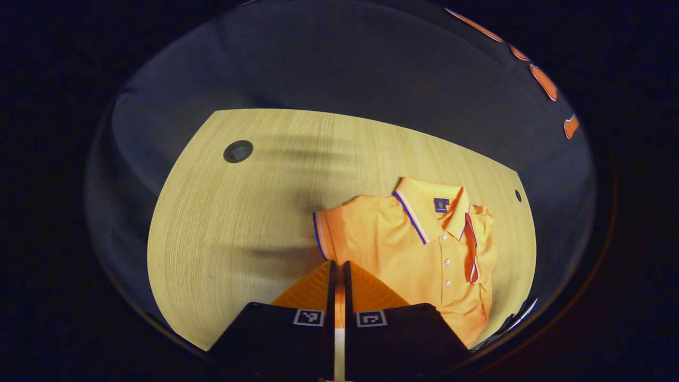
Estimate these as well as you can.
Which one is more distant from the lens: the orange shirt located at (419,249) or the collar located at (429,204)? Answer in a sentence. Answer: Of the two, the orange shirt located at (419,249) and the collar located at (429,204), the farther is the collar.
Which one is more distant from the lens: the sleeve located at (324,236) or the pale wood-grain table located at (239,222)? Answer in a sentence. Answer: Of the two, the sleeve located at (324,236) and the pale wood-grain table located at (239,222), the farther is the pale wood-grain table.
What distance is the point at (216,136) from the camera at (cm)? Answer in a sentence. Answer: Looking through the camera, the point at (216,136) is about 27.4 centimetres away.
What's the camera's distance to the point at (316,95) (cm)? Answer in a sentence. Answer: The point at (316,95) lies at roughly 29.3 centimetres from the camera.
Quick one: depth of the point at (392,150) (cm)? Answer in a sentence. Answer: Measured from the camera, the point at (392,150) is 32.4 centimetres away.
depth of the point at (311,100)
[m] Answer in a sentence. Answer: The z-distance from the camera to the point at (311,100) is 0.305 metres.
